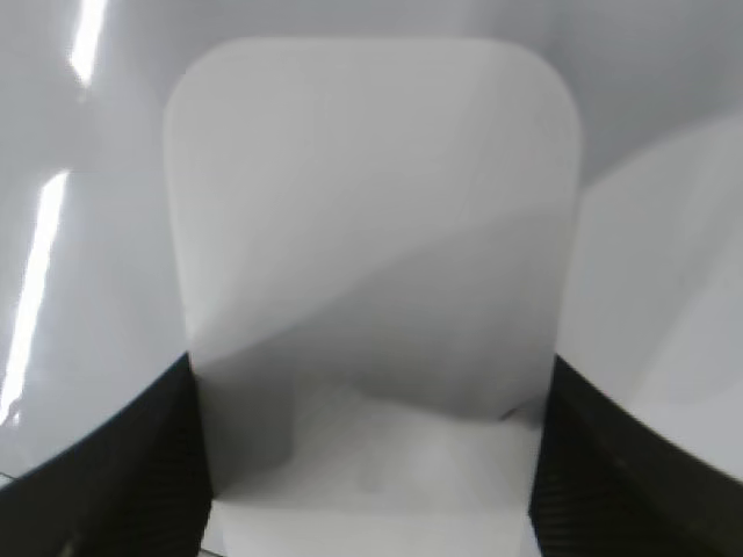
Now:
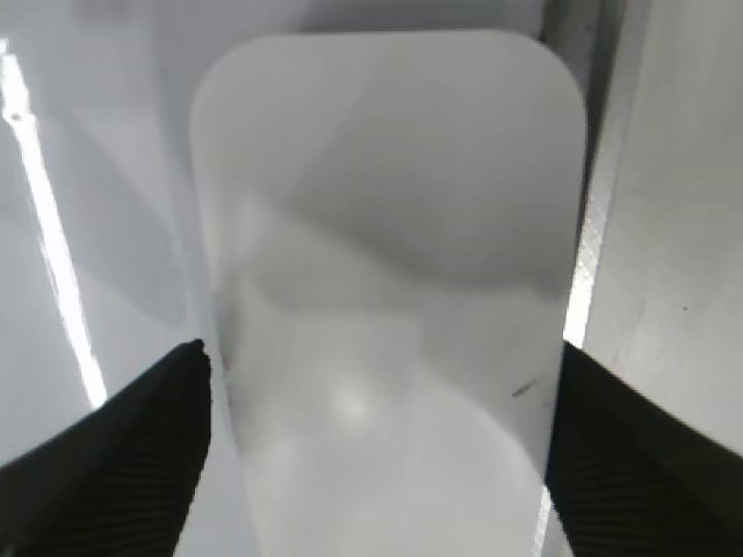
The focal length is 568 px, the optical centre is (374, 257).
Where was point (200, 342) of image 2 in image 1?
on the gripper
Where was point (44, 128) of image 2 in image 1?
out of view
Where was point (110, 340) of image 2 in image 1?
out of view
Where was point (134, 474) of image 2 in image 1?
on the gripper
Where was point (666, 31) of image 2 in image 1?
out of view
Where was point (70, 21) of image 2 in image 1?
out of view
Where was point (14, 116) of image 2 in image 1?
out of view
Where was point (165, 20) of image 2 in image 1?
out of view
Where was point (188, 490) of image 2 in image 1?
on the gripper
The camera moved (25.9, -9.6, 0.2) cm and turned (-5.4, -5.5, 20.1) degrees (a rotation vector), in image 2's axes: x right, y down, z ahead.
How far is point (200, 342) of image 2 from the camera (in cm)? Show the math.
Match in image 1: it moves with the camera, so can't triangulate
Depth by eye ≈ 11.5 cm
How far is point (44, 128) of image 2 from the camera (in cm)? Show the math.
Match in image 1: out of view, so can't triangulate
Depth by eye ≈ 11.6 cm
